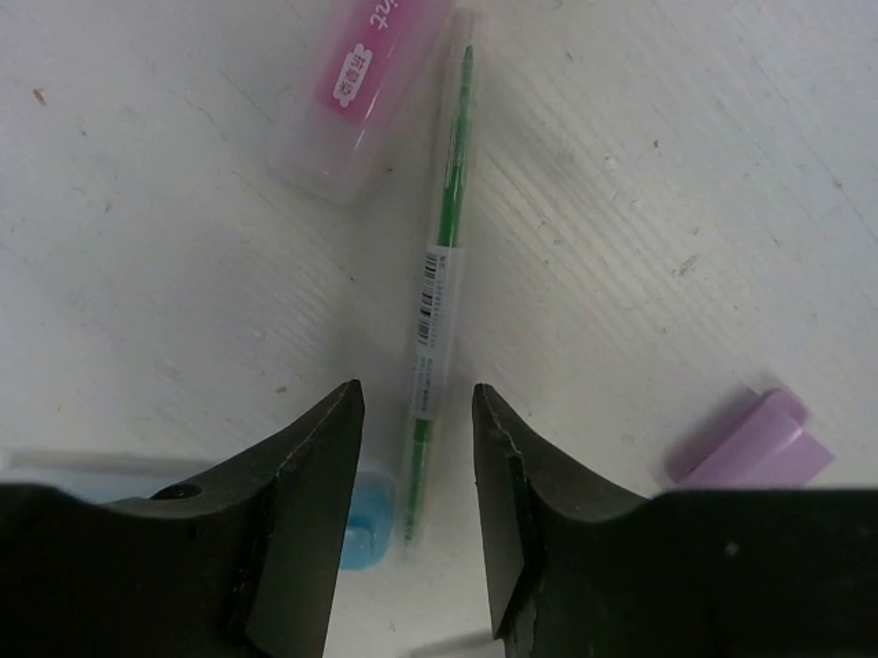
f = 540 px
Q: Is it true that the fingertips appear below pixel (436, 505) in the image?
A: No.
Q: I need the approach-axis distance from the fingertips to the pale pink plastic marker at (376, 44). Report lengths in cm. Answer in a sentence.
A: Along the gripper's pointing direction, the pale pink plastic marker at (376, 44) lies ahead of the fingertips by 3.9 centimetres.
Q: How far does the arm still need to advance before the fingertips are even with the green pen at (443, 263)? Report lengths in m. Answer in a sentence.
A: The approach depth from the fingertips to the green pen at (443, 263) is about 0.023 metres.
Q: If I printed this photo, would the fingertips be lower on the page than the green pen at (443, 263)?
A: Yes.
